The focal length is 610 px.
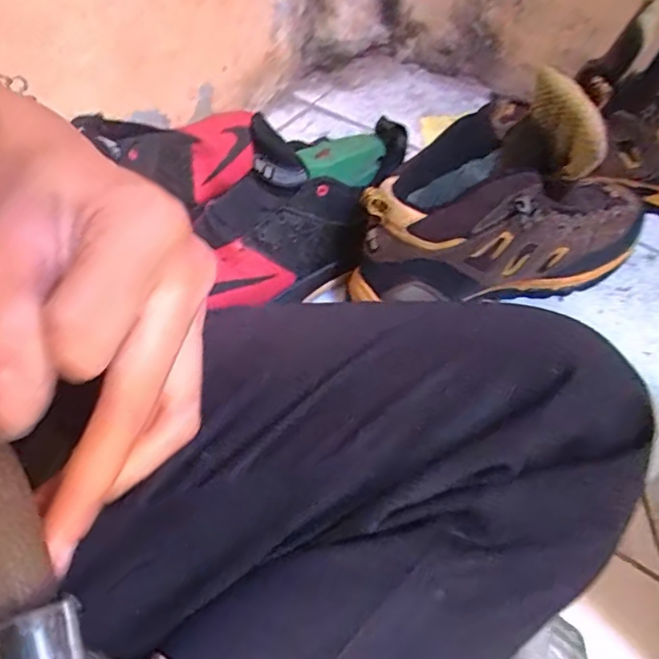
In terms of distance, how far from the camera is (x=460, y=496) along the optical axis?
0.24 meters

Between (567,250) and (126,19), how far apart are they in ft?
1.46

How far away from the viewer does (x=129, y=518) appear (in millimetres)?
258

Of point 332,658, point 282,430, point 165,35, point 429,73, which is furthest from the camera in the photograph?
point 429,73

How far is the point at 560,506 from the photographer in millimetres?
241

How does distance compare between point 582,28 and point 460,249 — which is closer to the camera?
point 460,249

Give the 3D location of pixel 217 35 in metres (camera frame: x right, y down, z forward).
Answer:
(-0.120, -0.313, 0.649)

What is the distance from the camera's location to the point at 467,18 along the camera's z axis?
2.314ft

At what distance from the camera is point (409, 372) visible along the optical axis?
0.26 m

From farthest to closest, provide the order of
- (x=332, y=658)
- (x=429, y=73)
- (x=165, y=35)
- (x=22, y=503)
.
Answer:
(x=429, y=73) > (x=165, y=35) > (x=332, y=658) > (x=22, y=503)

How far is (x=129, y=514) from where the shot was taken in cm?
25.8

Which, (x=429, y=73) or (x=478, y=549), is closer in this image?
(x=478, y=549)

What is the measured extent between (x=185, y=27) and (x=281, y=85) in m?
0.17

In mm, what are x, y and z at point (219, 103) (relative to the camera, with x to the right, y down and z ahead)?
(-128, -263, 710)

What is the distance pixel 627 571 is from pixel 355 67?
686mm

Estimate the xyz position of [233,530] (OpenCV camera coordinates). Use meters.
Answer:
(-0.040, 0.083, 0.254)

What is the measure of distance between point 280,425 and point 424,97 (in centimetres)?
61.8

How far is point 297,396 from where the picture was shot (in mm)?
264

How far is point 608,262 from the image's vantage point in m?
0.56

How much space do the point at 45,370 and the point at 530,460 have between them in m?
0.17

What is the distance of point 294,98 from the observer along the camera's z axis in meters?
0.78

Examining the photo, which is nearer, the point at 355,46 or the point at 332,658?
the point at 332,658

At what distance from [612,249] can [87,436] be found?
19.72 inches
